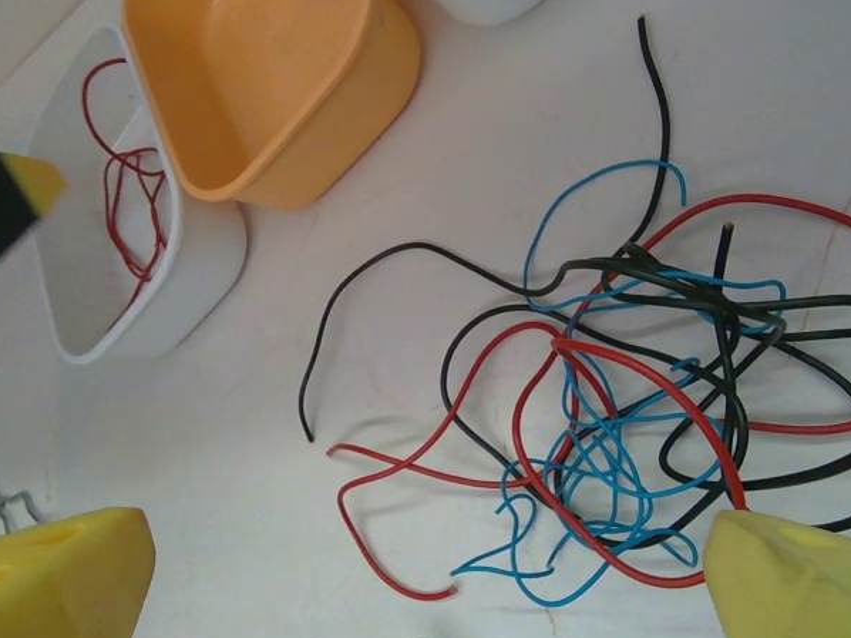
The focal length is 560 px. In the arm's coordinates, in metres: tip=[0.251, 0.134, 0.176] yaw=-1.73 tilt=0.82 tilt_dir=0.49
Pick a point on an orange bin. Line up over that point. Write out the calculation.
Orange bin: at (271, 90)
Going straight down, the gripper lands at: (640, 474)
Gap right in the picture ≈ -0.233 m
Gap up in the picture ≈ 0.249 m
Picture right, in the arm's axes = (cos(yaw), sin(yaw)) = (cos(-1.73), sin(-1.73)) = (-0.159, -0.987)
Picture up, in the arm's axes = (-sin(yaw), cos(yaw)) = (0.987, -0.159)
Move = gap right × picture right + gap up × picture up = -0.233 × (-0.159, -0.987) + 0.249 × (0.987, -0.159) = (0.283, 0.190) m
Goal = tip + move = (0.251, 0.134) + (0.283, 0.190) = (0.534, 0.324) m
Length of the move = √(0.283² + 0.190²) = 0.341 m
Lined up to begin with (within 0.02 m)? 0.341 ≥ 0.02, so no
